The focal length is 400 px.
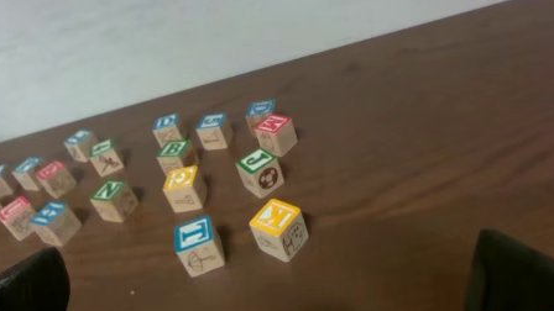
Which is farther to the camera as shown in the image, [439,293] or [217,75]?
[217,75]

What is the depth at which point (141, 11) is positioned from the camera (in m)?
0.551

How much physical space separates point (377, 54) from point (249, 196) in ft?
0.975

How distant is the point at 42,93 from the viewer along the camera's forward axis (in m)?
0.612

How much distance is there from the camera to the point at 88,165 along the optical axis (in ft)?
1.665

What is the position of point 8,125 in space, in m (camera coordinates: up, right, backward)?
(0.050, -0.447, -0.640)

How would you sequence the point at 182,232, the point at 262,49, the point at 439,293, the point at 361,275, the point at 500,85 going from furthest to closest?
1. the point at 262,49
2. the point at 500,85
3. the point at 182,232
4. the point at 361,275
5. the point at 439,293

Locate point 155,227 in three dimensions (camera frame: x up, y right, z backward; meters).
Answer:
(-0.068, -0.116, -0.380)

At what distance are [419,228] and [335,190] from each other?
0.080 m

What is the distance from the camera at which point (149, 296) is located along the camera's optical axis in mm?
317

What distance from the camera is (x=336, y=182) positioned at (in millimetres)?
369

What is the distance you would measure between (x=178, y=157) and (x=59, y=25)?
1.039 feet

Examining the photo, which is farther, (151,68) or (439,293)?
(151,68)

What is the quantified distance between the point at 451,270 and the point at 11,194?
50.8 cm

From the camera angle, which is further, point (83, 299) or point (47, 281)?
point (83, 299)

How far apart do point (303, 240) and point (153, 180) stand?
0.205 m

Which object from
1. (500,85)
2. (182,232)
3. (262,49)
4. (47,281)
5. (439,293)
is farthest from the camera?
(262,49)

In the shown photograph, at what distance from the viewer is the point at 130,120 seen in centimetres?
58.7

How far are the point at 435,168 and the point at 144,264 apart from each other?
0.264 m

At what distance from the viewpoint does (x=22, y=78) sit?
595 mm

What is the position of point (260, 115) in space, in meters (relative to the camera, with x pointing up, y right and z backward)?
(0.044, -0.019, -0.439)

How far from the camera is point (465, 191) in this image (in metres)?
0.323

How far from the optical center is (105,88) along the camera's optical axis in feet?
2.015
